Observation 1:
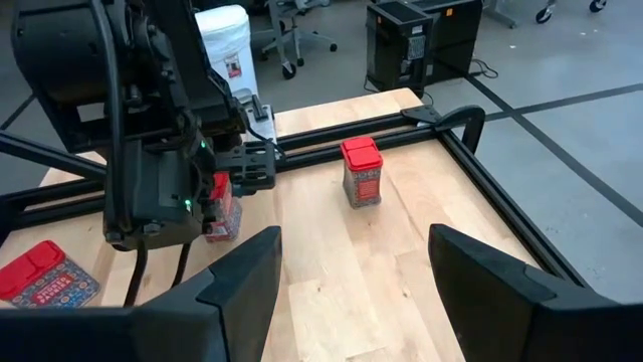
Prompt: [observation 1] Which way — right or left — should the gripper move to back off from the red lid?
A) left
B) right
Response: B

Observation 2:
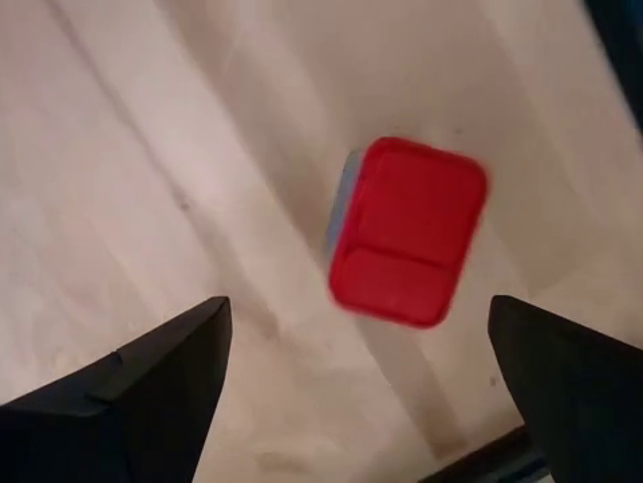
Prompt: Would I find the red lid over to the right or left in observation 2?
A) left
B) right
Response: B

